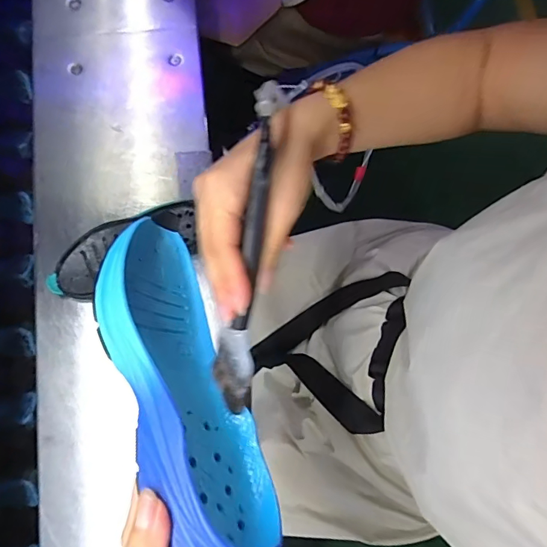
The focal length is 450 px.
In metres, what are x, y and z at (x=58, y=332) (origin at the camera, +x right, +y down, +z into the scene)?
(-0.275, 0.076, 0.558)

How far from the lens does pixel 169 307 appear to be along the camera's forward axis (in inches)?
12.72

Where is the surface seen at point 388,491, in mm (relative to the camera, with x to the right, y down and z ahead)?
(121, 230, 481)

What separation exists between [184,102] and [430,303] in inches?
18.90

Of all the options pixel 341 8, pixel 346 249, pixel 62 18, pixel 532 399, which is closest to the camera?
pixel 532 399

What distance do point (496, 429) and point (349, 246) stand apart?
38.8cm

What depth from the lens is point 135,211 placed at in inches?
23.45

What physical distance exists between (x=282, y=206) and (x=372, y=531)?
17.06 inches

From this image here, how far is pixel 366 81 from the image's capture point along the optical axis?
1.011ft

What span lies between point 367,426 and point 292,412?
0.17 metres

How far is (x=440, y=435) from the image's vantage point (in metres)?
0.26

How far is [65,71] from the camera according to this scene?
2.052 ft

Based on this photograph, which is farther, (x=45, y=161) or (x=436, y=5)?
(x=436, y=5)

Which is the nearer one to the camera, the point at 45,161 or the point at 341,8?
the point at 45,161

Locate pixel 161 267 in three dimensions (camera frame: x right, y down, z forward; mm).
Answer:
(-85, -5, 334)

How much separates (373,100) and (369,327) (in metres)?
0.23

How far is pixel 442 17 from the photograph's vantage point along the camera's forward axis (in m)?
1.07

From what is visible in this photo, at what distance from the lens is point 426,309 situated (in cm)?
29.9

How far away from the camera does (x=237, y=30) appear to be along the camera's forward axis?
812 millimetres

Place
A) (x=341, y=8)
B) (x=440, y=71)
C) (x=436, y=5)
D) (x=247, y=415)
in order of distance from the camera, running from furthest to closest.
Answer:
(x=436, y=5)
(x=341, y=8)
(x=440, y=71)
(x=247, y=415)

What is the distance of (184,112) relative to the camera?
624 mm

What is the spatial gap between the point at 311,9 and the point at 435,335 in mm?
703

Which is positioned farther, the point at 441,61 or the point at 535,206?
the point at 441,61
